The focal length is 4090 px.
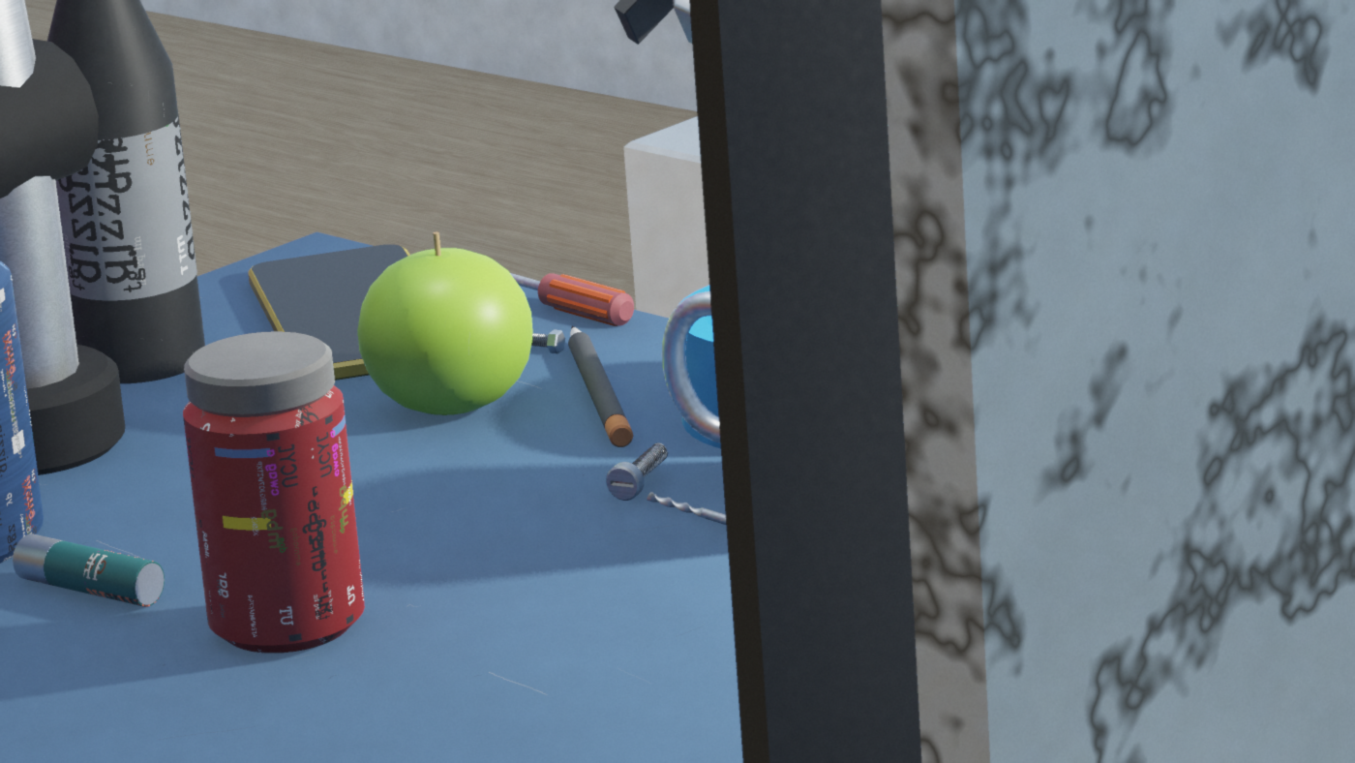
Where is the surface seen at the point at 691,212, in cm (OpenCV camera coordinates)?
(1.1, -13.4, 323.7)

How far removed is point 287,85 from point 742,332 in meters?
4.17

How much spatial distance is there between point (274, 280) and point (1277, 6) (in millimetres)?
1067

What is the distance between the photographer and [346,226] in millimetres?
4521

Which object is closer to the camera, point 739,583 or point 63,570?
point 739,583

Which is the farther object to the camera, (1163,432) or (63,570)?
(63,570)

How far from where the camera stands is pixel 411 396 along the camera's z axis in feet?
5.76

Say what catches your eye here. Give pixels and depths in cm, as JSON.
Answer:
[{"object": "jar", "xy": [272, 492], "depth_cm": 152.3}, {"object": "pen", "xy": [600, 388], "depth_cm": 176.9}]

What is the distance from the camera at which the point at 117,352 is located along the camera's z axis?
184.2cm

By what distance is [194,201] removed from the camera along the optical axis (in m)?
4.64

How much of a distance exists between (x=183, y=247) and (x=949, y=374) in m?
1.01

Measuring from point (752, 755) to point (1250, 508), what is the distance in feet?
0.44

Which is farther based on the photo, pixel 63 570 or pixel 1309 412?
pixel 63 570

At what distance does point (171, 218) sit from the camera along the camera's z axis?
183.3 cm

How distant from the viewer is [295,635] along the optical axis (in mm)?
1543

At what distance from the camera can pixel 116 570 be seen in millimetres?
1599

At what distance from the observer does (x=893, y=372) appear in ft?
3.29

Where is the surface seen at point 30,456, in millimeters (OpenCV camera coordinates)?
(-263, 30, 1661)
